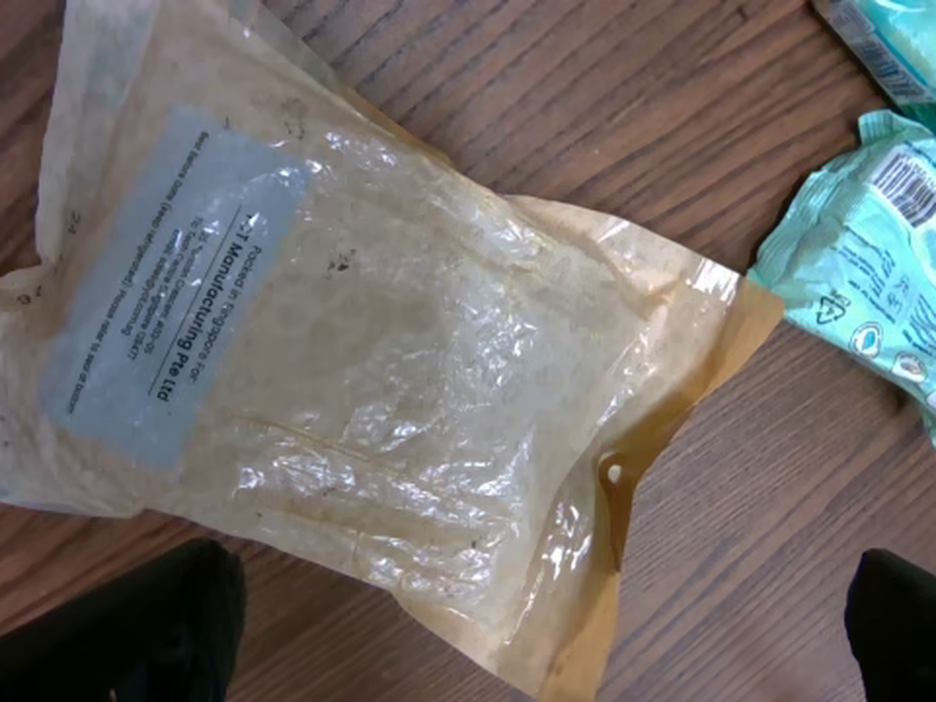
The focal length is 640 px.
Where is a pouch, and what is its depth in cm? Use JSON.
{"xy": [346, 371], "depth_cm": 15.8}
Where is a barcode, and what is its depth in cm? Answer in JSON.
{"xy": [913, 186], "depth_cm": 20.2}
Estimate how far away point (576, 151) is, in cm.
19.4
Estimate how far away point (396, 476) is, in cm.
16.9
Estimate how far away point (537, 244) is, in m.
0.17
